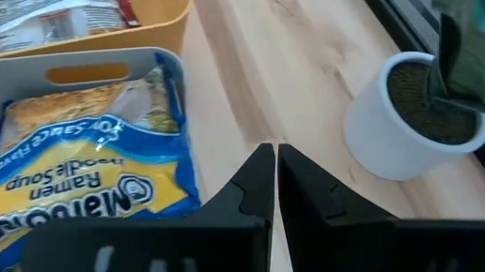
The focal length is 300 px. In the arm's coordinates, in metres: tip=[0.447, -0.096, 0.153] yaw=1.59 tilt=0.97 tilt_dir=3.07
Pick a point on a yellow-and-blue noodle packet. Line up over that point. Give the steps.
Yellow-and-blue noodle packet: at (91, 160)
Going straight down, the gripper lands at: (233, 242)
Offset right in the image ≈ -0.090 m
Offset up in the image ≈ 0.023 m
Image right, in the arm's axes = (cos(yaw), sin(yaw)) = (cos(1.59), sin(1.59)) = (-0.019, 1.000)
Image up, in the arm's axes = (-sin(yaw), cos(yaw)) = (-1.000, -0.019)
Move = offset right × image right + offset up × image up = -0.090 × (-0.019, 1.000) + 0.023 × (-1.000, -0.019) = (-0.021, -0.090) m
New position = tip + move = (0.447, -0.096) + (-0.021, -0.090) = (0.426, -0.186) m
Length of the move = √((-0.021)² + (-0.090)²) = 0.092 m
Lined up already (within 0.02 m)? 0.092 ≥ 0.02, so no
